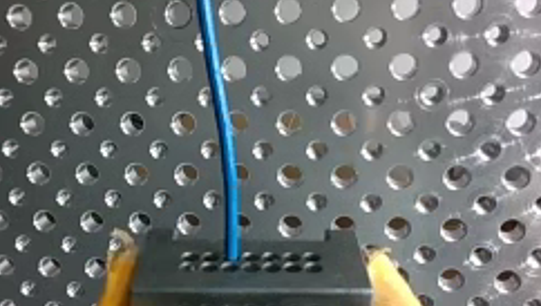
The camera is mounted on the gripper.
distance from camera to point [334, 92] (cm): 24.5
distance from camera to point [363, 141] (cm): 24.8
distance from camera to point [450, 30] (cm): 23.6
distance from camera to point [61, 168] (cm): 26.2
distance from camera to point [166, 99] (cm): 25.1
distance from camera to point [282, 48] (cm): 24.3
